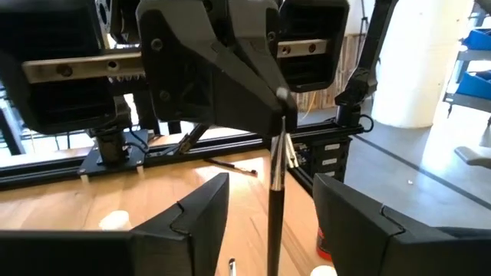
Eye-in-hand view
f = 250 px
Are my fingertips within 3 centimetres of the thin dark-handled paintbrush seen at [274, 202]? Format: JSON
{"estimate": true}
